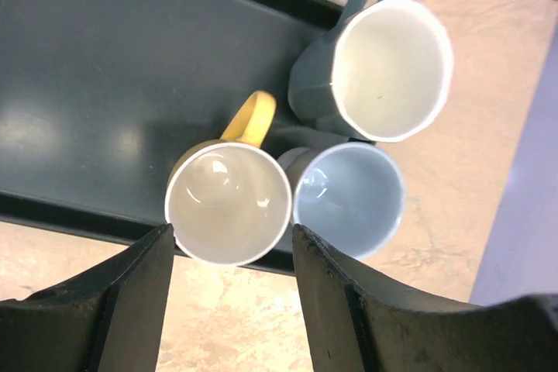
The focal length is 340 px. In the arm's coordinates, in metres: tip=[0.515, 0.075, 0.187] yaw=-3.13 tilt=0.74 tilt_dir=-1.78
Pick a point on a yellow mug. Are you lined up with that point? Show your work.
Yellow mug: at (228, 194)
Where the gripper would land, going straight down: (199, 206)
Offset right in the image ~ 0.027 m
Offset up in the image ~ 0.009 m
Image right, in the arm's axes = (cos(yaw), sin(yaw)) = (cos(-3.13), sin(-3.13)) = (-1.000, -0.012)
Image up, in the arm's axes = (-sin(yaw), cos(yaw)) = (0.012, -1.000)
Move = offset right * image right + offset up * image up = 0.027 * (-1.000, -0.012) + 0.009 * (0.012, -1.000) = (-0.027, -0.009) m
Goal = tip + move = (0.515, 0.075) + (-0.027, -0.009) = (0.488, 0.066) m
Length of the move = sqrt((-0.027)**2 + (-0.009)**2) = 0.028 m
Lined up (within 0.02 m)? 0.028 >= 0.02, so no
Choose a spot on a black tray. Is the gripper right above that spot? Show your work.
Black tray: at (93, 84)
Where the gripper would land, going straight down: (199, 206)
Offset right in the image ~ -0.085 m
Offset up in the image ~ 0.101 m
Image right, in the arm's axes = (cos(yaw), sin(yaw)) = (cos(-3.13), sin(-3.13)) = (-1.000, -0.012)
Image up, in the arm's axes = (-sin(yaw), cos(yaw)) = (0.012, -1.000)
Move = offset right * image right + offset up * image up = -0.085 * (-1.000, -0.012) + 0.101 * (0.012, -1.000) = (0.086, -0.100) m
Goal = tip + move = (0.515, 0.075) + (0.086, -0.100) = (0.601, -0.025) m
Length of the move = sqrt(0.086**2 + (-0.100)**2) = 0.132 m
Lined up (within 0.02 m)? 0.132 >= 0.02, so no
